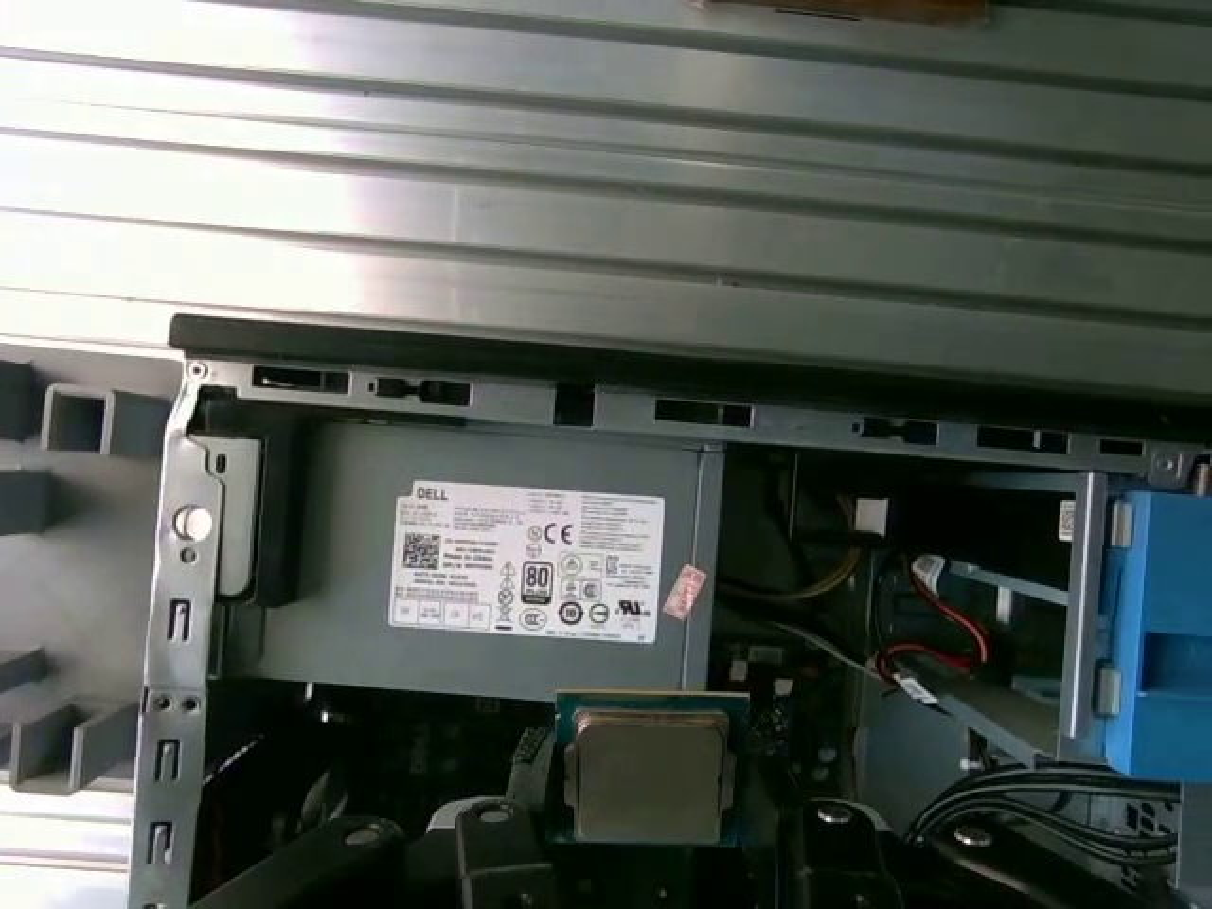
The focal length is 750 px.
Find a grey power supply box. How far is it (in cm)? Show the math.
Location: (489, 563)
Edges: (304, 547), (700, 577)
Size in pixels = √((700 - 304)² + (577 - 547)²) = 397 px
Physical size ≈ 11.5 cm
Depth = focal length · physical size / size in pixels = 750 · 11.5 / 397 = 21.7 cm
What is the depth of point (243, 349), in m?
0.202
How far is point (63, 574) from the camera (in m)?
0.365
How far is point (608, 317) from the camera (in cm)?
37.6
